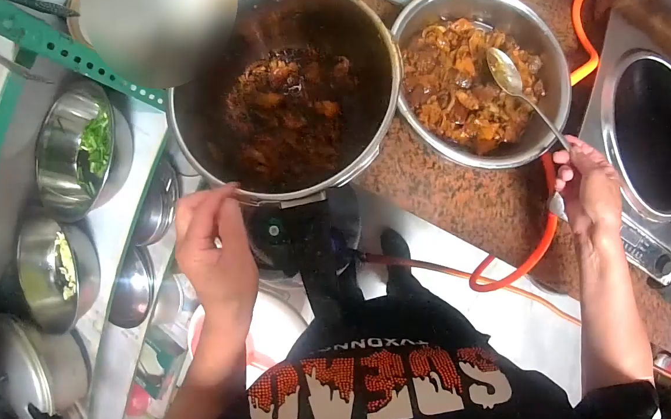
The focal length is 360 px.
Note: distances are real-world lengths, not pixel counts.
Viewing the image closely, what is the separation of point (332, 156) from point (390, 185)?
0.301 feet

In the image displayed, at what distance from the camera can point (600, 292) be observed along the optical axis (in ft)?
0.98

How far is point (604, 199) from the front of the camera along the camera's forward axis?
29.0 centimetres

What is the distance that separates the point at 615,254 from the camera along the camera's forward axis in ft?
0.94

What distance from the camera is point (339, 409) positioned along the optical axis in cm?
24.7

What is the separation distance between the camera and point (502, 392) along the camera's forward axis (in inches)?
9.47

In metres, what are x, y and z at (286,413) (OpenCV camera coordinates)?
(-0.041, 0.160, 0.249)

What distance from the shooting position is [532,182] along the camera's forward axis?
49.8 centimetres

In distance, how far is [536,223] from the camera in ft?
1.63

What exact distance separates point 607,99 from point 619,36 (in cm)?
12.1

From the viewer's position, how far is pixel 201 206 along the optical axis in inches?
11.75

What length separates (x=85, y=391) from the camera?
0.68 m

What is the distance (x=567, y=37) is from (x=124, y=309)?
1203 mm

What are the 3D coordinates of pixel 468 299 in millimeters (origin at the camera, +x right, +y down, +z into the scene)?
(533, 372, 1363)

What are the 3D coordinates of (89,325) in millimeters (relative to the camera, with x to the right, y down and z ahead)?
(-590, 279, 680)
